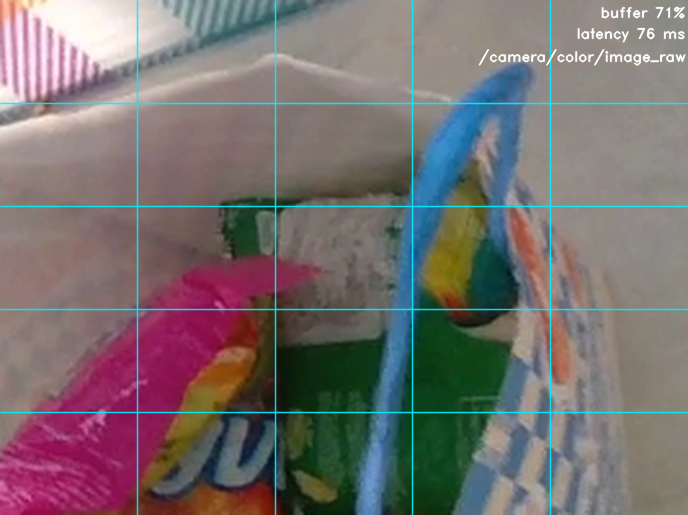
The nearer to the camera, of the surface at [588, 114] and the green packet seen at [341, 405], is the green packet seen at [341, 405].
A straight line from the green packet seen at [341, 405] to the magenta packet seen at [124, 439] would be 91mm long.
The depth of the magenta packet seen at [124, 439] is 288mm.
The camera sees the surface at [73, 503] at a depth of 284mm.
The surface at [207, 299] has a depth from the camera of 287mm.
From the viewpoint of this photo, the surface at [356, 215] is 368mm away.
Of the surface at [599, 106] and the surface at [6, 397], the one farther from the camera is the surface at [599, 106].
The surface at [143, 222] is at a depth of 423mm.
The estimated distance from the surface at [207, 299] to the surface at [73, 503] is 69mm.
